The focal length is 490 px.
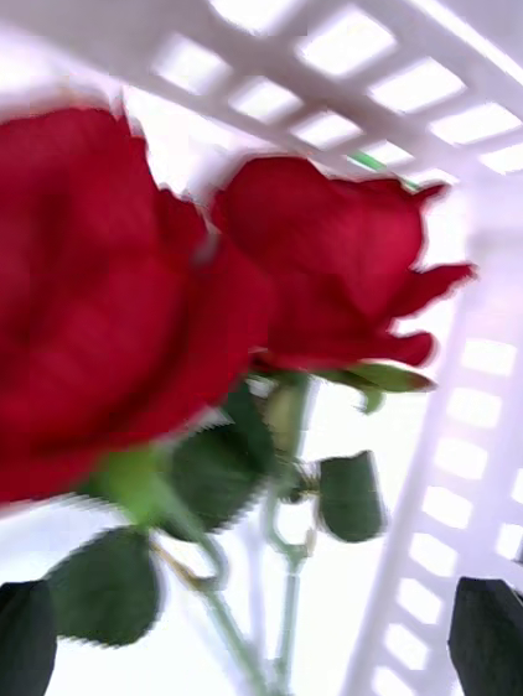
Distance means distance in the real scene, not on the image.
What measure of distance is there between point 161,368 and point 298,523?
144mm

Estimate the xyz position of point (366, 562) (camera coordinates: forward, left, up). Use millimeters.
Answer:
(248, -53, -110)

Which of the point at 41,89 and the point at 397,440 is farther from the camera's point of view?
the point at 397,440

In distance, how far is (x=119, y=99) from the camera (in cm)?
15.4

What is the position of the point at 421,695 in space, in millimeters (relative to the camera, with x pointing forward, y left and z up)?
(231, -77, -166)

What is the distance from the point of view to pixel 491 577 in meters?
0.213

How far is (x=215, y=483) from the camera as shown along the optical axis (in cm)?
16.5

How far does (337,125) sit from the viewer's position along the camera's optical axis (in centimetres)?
15.9

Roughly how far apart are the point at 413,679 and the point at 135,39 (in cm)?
28.8

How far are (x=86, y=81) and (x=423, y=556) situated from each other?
0.247m

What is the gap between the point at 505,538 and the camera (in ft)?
0.691

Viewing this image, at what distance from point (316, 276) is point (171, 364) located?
0.138 ft

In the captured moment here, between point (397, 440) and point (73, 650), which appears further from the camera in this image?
point (397, 440)

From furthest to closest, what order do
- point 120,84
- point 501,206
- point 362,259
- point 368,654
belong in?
point 368,654 → point 501,206 → point 120,84 → point 362,259

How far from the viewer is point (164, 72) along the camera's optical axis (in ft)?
0.463

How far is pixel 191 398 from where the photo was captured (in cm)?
10.7

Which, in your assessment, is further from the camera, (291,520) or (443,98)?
(291,520)

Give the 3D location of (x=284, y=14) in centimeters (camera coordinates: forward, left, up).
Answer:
(11.1, -0.5, 7.6)

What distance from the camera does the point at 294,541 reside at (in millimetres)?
224

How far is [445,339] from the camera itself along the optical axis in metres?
0.242

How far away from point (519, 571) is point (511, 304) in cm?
11.4

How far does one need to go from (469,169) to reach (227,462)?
0.444 ft

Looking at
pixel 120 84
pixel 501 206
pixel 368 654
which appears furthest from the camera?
pixel 368 654
